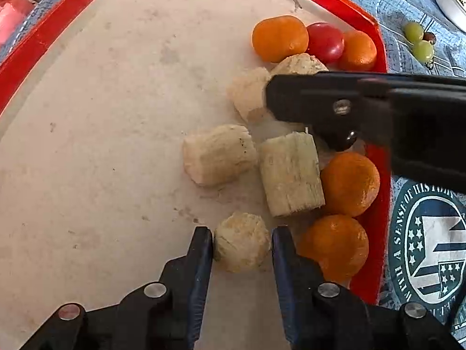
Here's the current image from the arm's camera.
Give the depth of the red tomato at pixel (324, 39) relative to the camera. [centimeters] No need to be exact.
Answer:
I'd estimate 18cm.
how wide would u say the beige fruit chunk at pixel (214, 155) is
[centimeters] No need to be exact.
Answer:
Approximately 3cm.
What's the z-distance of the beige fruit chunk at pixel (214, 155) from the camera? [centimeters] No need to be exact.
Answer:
The depth is 12cm.
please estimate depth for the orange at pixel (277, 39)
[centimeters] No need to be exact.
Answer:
Somewhere near 16cm.
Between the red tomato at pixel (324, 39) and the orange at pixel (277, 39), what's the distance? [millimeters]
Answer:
They're about 38mm apart.
